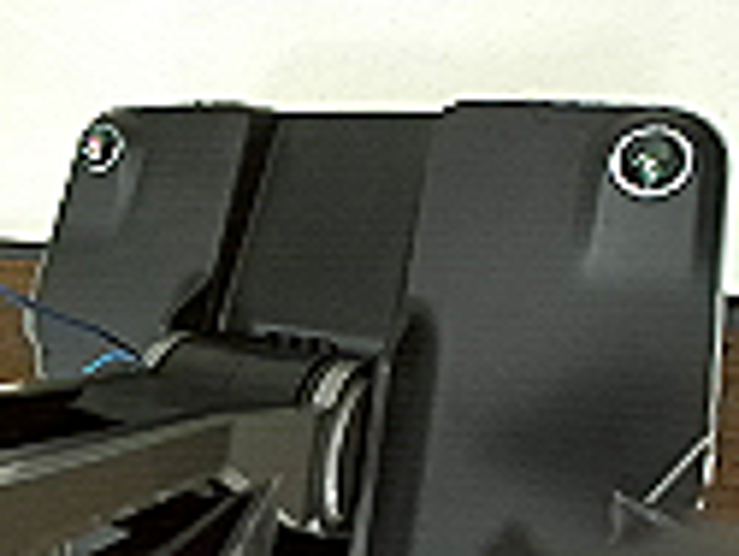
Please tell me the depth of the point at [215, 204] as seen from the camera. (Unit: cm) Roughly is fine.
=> approximately 53 cm
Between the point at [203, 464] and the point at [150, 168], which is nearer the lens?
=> the point at [203, 464]
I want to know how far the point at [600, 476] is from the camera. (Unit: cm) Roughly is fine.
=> approximately 38 cm
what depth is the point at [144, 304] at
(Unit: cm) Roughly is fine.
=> approximately 53 cm
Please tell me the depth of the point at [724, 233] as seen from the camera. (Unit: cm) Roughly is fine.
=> approximately 39 cm
